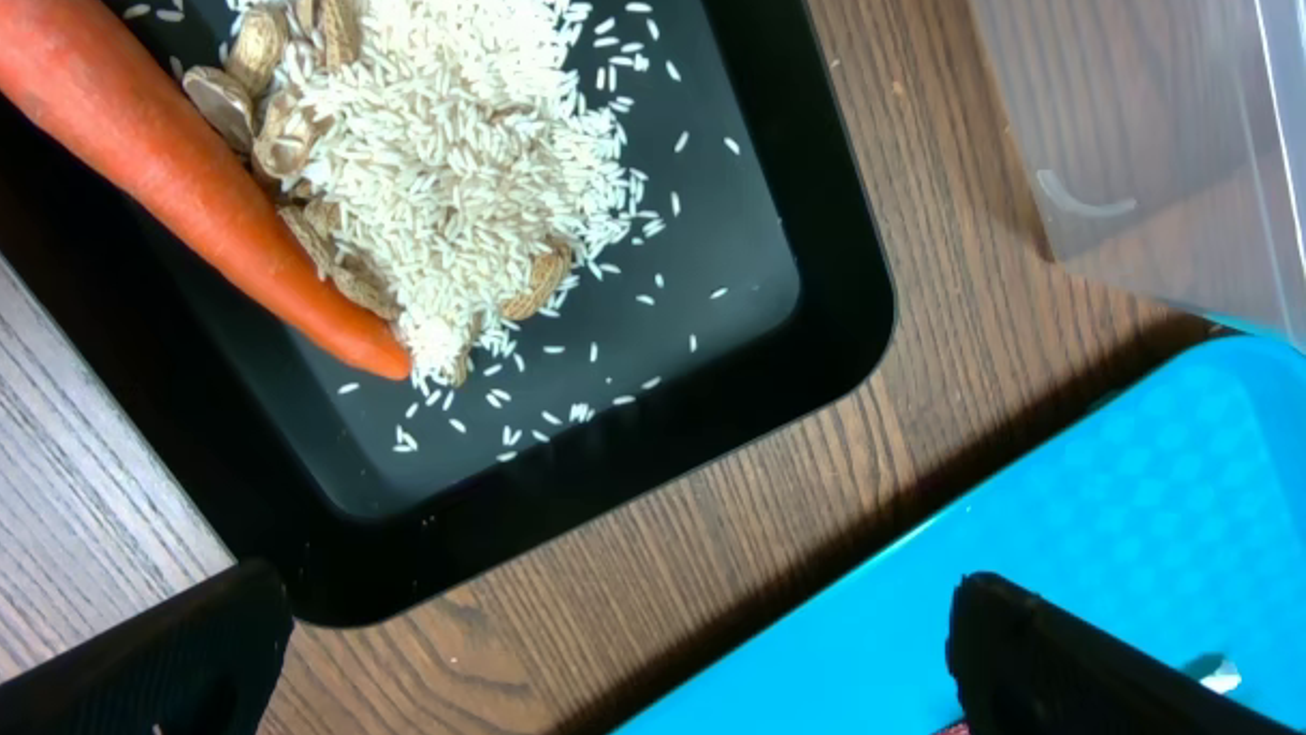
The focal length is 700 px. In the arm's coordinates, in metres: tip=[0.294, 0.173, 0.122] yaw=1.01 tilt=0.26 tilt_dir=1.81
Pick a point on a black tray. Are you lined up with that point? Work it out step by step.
Black tray: at (376, 525)
Going straight down, the gripper lands at: (545, 351)
Offset right in the image ~ -0.054 m
Offset up in the image ~ -0.055 m
Image right, in the arm's axes = (cos(yaw), sin(yaw)) = (cos(1.01), sin(1.01)) = (0.532, 0.847)
Image up, in the arm's axes = (-sin(yaw), cos(yaw)) = (-0.847, 0.532)
Move = offset right * image right + offset up * image up = -0.054 * (0.532, 0.847) + (-0.055) * (-0.847, 0.532) = (0.018, -0.075) m
Goal = tip + move = (0.294, 0.173) + (0.018, -0.075) = (0.312, 0.098) m
Length of the move = sqrt(0.018**2 + (-0.075)**2) = 0.077 m
Lined up (within 0.02 m)? 0.077 >= 0.02, so no
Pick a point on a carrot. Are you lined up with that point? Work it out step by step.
Carrot: at (24, 20)
Going straight down, the gripper lands at: (545, 351)
Offset right in the image ~ -0.110 m
Offset up in the image ~ 0.085 m
Image right, in the arm's axes = (cos(yaw), sin(yaw)) = (cos(1.01), sin(1.01)) = (0.532, 0.847)
Image up, in the arm's axes = (-sin(yaw), cos(yaw)) = (-0.847, 0.532)
Move = offset right * image right + offset up * image up = -0.110 * (0.532, 0.847) + 0.085 * (-0.847, 0.532) = (-0.131, -0.048) m
Goal = tip + move = (0.294, 0.173) + (-0.131, -0.048) = (0.163, 0.125) m
Length of the move = sqrt((-0.131)**2 + (-0.048)**2) = 0.140 m
Lined up (within 0.02 m)? 0.140 >= 0.02, so no
